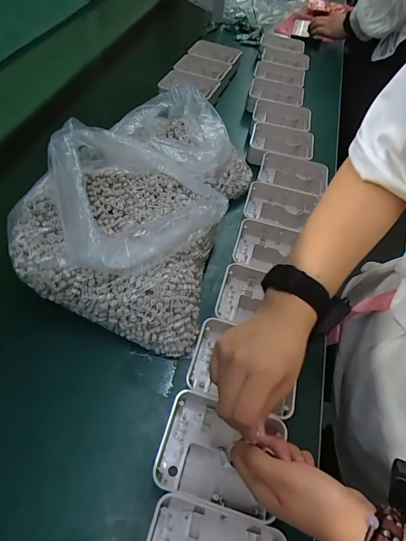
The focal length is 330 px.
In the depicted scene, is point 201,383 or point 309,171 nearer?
point 201,383

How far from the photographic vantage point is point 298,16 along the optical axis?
1161 mm

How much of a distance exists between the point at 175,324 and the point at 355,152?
0.908 ft

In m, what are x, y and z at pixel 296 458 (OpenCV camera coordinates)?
(0.080, 0.162, 0.288)

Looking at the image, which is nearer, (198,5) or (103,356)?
(103,356)

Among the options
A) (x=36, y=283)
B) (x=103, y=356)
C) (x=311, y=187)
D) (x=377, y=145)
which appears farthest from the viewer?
(x=311, y=187)

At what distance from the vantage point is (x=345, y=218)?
312mm

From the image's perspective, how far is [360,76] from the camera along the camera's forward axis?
3.059ft

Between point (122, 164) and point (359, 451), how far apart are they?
18.80 inches

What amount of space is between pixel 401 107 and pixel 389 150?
1.34 inches

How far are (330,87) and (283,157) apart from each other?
734 millimetres

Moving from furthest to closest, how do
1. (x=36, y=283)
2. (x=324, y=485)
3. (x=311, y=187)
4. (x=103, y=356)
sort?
(x=311, y=187) → (x=103, y=356) → (x=36, y=283) → (x=324, y=485)

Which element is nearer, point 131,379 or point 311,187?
point 131,379

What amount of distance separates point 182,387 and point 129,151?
0.332 meters

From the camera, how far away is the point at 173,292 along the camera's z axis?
16.60 inches

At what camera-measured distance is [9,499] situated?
0.404 meters

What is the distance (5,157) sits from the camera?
0.622 m

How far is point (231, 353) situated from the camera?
0.279 meters

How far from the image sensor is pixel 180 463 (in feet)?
1.207

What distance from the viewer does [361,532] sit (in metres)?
0.223

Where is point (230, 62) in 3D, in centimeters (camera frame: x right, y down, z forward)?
(6.9, -52.6, 84.0)

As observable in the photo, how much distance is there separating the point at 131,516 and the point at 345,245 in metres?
0.344

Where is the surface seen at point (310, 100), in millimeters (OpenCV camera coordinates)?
(376, -595, 1169)
